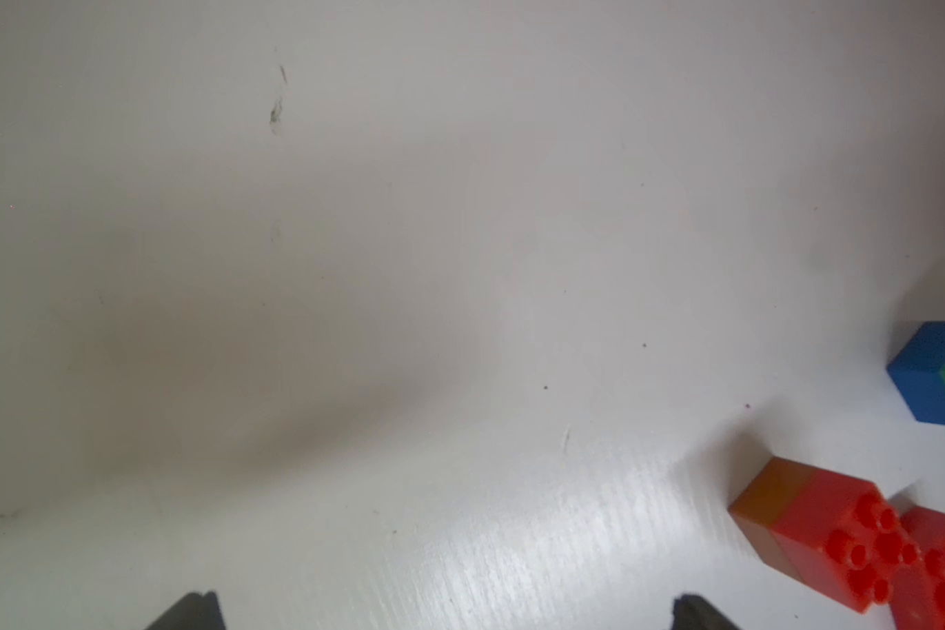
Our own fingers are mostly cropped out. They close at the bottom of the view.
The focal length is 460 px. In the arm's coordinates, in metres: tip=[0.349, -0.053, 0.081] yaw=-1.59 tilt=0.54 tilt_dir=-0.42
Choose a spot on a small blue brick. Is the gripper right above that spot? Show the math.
Small blue brick: at (917, 365)
Where the gripper would land: (401, 515)
Offset right in the picture: about 0.221 m
Offset up in the picture: about 0.047 m
Picture right, in the arm's axes = (cos(yaw), sin(yaw)) = (cos(-1.59), sin(-1.59)) = (-0.019, -1.000)
Picture up, in the arm's axes = (-sin(yaw), cos(yaw)) = (1.000, -0.019)
Move = offset right * picture right + offset up * picture up = 0.221 * (-0.019, -1.000) + 0.047 * (1.000, -0.019) = (0.043, -0.222) m
Target = tip + move = (0.349, -0.053) + (0.043, -0.222) = (0.392, -0.275) m
Length of the move = sqrt(0.043^2 + (-0.222)^2) = 0.226 m
Lined up (within 0.02 m)? 0.226 >= 0.02, so no
